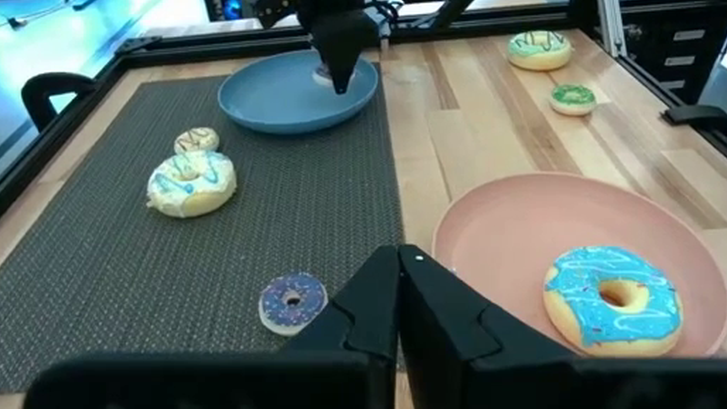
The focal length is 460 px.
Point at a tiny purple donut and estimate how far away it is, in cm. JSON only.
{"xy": [293, 296], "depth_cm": 33.1}
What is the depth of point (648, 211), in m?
0.363
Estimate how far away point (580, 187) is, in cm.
39.4
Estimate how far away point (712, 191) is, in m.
0.410
